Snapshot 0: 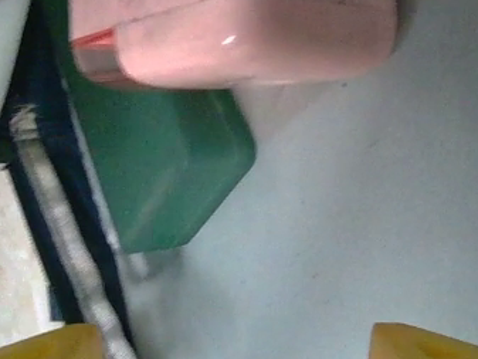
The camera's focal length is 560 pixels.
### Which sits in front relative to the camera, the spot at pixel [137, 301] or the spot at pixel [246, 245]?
The spot at pixel [246, 245]

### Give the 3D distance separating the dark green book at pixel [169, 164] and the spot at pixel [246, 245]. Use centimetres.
3.8 cm

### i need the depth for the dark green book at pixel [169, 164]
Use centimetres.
17.9 cm

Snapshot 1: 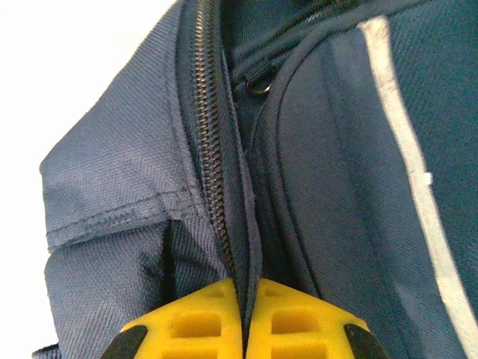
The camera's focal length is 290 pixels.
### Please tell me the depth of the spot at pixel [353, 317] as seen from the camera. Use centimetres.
6.7 cm

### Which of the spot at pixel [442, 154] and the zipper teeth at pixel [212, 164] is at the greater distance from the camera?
The spot at pixel [442, 154]

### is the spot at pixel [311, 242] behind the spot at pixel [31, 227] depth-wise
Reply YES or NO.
NO

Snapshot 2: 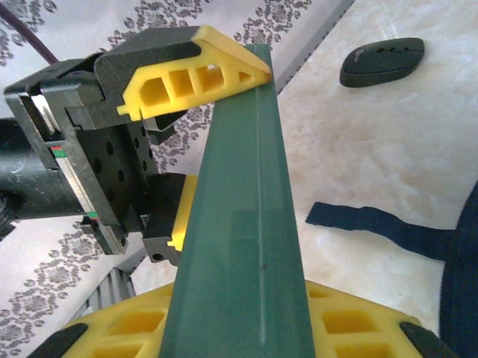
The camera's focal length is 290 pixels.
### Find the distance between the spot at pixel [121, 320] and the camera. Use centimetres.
7.0 cm

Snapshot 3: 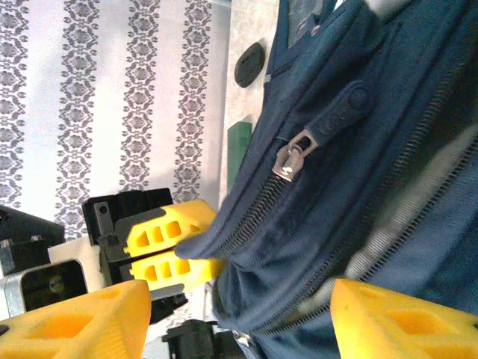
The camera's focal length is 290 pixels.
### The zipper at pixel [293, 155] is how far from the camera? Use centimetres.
10.9 cm

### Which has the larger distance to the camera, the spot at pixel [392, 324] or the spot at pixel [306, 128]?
The spot at pixel [306, 128]

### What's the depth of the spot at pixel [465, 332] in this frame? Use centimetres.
6.1 cm

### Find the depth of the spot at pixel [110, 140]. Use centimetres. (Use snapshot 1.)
8.5 cm

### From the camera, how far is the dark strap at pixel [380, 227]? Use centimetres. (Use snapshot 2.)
23.3 cm

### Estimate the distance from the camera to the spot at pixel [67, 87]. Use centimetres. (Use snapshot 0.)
24.7 cm

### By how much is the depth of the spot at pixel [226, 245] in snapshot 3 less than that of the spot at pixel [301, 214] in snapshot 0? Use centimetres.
4.7 cm

